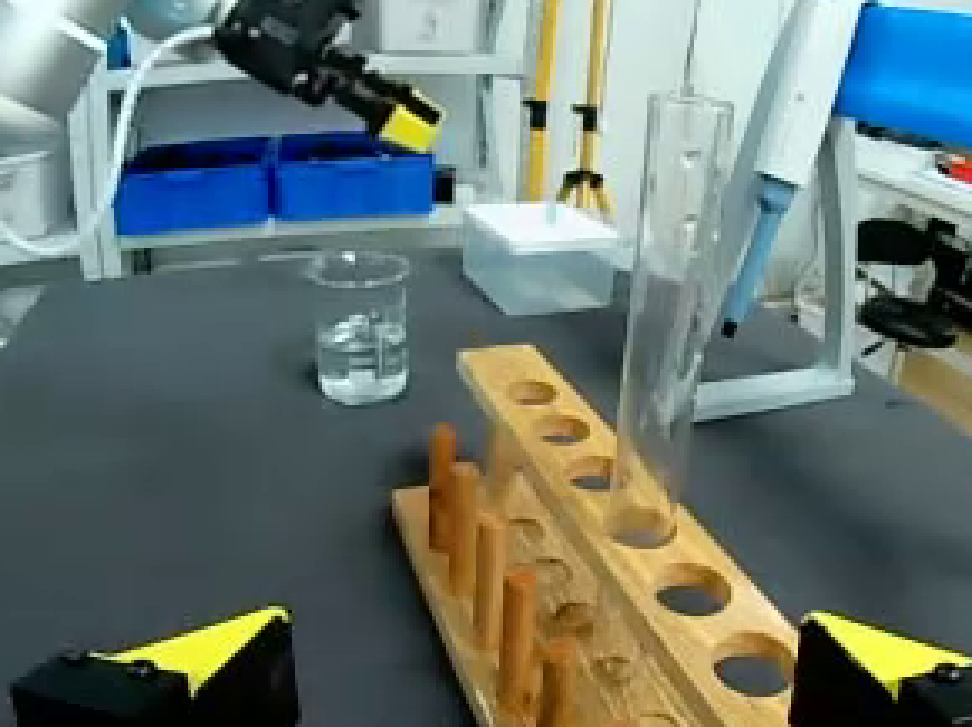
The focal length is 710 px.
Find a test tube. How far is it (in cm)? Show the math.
Position in the image: (675, 303)
Edge pixels: (627, 317), (710, 326)
Span in the image = √((710 - 627)² + (326 - 317)²) = 83 px
Actual span ≈ 2.2 cm
Distance = focal length × actual span / span in the image = 710 × 2.2 / 83 = 18.8 cm
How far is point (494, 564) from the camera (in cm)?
22.9
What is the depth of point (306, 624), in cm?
26.7
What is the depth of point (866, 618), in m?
0.285
